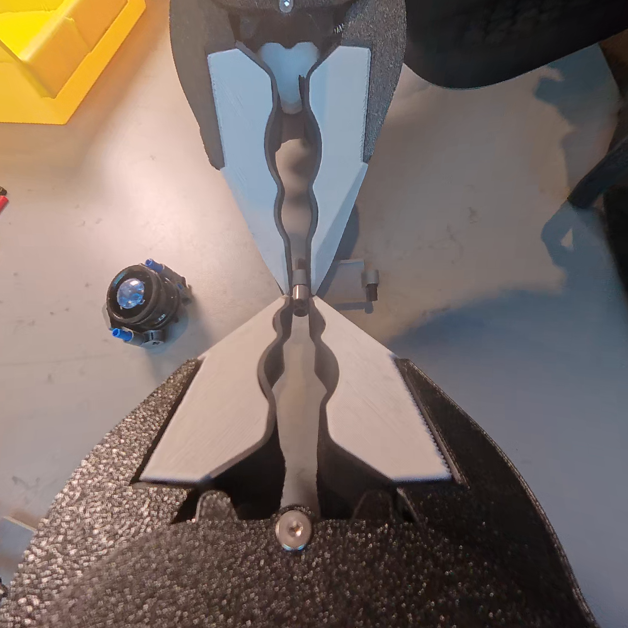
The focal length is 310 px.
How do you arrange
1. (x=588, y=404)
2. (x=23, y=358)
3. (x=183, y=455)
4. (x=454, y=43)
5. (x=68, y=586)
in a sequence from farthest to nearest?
(x=454, y=43) → (x=23, y=358) → (x=588, y=404) → (x=183, y=455) → (x=68, y=586)

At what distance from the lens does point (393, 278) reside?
0.604 ft

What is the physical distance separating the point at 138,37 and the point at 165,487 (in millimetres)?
443

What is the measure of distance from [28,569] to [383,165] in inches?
9.64

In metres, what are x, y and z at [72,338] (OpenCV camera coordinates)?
(-0.150, 0.016, 0.186)

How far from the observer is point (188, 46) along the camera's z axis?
12.8cm

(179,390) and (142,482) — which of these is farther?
(179,390)

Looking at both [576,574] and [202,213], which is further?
[202,213]

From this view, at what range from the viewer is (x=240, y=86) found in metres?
0.132

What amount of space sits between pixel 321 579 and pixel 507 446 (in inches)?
5.16

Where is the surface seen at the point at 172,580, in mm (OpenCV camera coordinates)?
(-21, 40, 43)

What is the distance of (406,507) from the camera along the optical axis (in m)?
0.059

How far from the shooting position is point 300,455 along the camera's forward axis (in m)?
0.147

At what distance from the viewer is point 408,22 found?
10.00 inches

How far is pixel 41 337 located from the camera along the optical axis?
189 mm

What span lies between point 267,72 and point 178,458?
14.4 cm

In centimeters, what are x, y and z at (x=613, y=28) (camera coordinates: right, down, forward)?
(21.6, -20.6, 24.9)

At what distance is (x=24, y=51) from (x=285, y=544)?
1.183 ft

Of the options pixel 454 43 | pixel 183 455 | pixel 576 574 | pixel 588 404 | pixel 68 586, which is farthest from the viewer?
pixel 454 43

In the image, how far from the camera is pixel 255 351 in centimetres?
9.8

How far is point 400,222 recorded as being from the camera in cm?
20.1

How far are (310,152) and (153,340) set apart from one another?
0.170 metres
